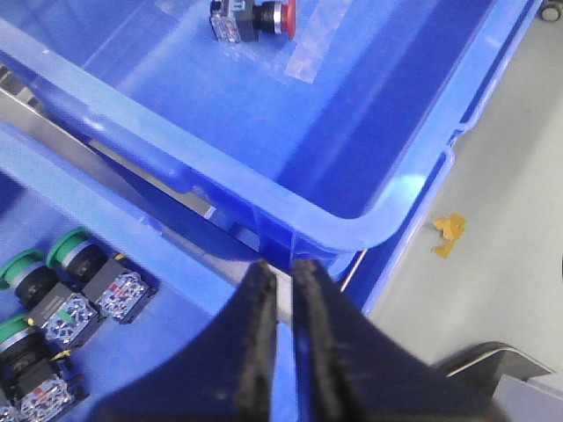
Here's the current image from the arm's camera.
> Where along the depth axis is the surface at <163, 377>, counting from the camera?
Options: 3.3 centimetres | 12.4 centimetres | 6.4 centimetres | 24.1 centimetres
6.4 centimetres
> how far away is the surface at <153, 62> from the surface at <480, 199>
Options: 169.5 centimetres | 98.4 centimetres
98.4 centimetres
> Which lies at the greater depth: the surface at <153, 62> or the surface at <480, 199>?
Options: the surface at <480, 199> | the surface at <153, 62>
the surface at <480, 199>
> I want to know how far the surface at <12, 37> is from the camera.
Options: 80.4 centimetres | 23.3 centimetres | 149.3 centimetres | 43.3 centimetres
23.3 centimetres
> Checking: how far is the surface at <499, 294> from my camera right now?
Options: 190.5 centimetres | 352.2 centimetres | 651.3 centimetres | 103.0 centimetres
103.0 centimetres
